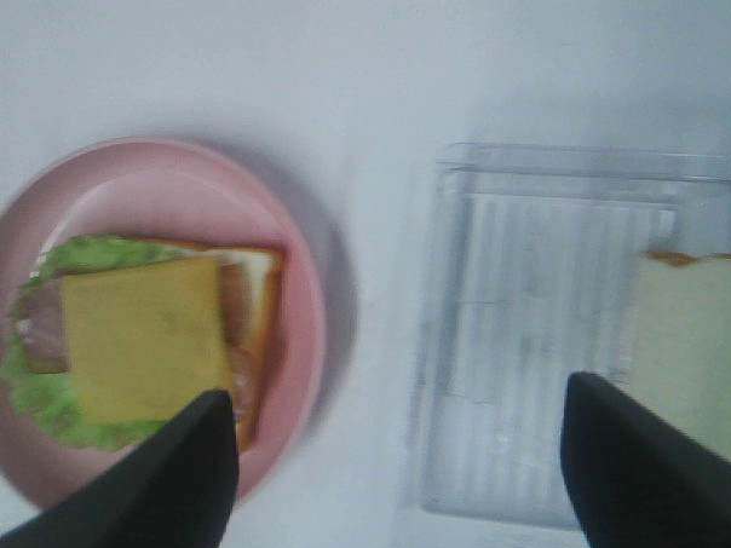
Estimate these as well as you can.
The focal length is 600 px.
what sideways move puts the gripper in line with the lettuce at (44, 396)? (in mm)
left by 180 mm
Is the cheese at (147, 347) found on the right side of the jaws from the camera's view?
no
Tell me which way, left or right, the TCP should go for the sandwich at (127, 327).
left
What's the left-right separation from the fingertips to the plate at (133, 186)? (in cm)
left by 13.7 cm
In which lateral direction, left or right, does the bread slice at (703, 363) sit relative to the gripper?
right
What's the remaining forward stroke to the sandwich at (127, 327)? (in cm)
18.4 cm
